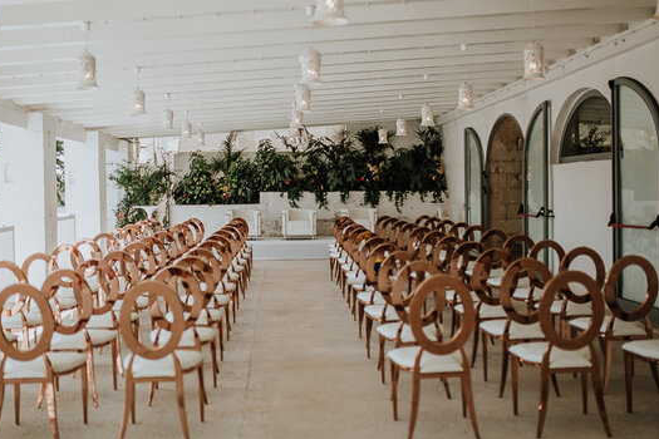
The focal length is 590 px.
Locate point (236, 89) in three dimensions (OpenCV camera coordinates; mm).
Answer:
(-1438, -2008, 8907)

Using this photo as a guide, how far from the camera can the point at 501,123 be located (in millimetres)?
11320

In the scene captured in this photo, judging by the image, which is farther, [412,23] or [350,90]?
[350,90]

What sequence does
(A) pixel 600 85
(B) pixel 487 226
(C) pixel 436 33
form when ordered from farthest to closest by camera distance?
(B) pixel 487 226
(A) pixel 600 85
(C) pixel 436 33

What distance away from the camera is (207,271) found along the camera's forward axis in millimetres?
4666

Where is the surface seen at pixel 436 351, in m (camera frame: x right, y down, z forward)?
(0.63, 0.78, 3.55)

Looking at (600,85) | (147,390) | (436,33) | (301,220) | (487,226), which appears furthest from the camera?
(301,220)

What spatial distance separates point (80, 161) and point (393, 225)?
7135 mm

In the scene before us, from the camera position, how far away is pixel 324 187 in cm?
1538

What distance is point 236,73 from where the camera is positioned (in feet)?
25.0

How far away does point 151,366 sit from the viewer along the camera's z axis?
3.60 meters

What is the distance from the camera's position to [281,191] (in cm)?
1521

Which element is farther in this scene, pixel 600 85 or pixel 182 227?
pixel 182 227

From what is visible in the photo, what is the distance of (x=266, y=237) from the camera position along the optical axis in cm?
1499

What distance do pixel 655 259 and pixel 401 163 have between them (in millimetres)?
8951

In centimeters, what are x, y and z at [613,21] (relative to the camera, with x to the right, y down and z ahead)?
(281, -197, 594)

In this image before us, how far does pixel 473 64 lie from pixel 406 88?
5.97 feet

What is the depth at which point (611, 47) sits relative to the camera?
6937 mm

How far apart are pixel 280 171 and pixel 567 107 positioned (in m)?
8.16

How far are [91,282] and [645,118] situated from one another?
21.1ft

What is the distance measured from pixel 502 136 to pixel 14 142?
8808 millimetres

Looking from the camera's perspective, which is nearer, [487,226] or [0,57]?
[0,57]

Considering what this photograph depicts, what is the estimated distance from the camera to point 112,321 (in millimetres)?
4771
